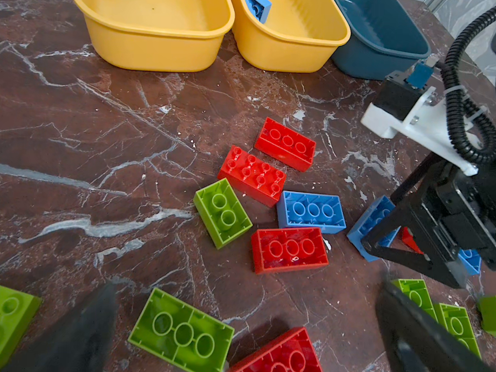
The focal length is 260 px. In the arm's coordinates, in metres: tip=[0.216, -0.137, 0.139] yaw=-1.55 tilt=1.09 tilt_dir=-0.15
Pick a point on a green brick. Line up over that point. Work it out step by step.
Green brick: pixel (182, 335)
Spot straight below the gripper: (191, 322)
Gap right in the image ≈ -0.006 m
Gap up in the image ≈ -0.008 m
Image right, in the arm's axes = (cos(yaw), sin(yaw)) = (cos(-1.55), sin(-1.55)) = (0.021, -1.000)
Image up, in the arm's axes = (-sin(yaw), cos(yaw)) = (1.000, 0.021)
Move = gap right · image right + gap up · image up = -0.006 · (0.021, -1.000) + (-0.008) · (1.000, 0.021) = (-0.008, 0.006) m
Target = tip + move = (0.216, -0.137) + (-0.008, 0.006) = (0.208, -0.131) m
Length of the move = √((-0.008)² + 0.006²) = 0.010 m
Lined up before moving (within 0.02 m)? 0.010 < 0.02, so yes
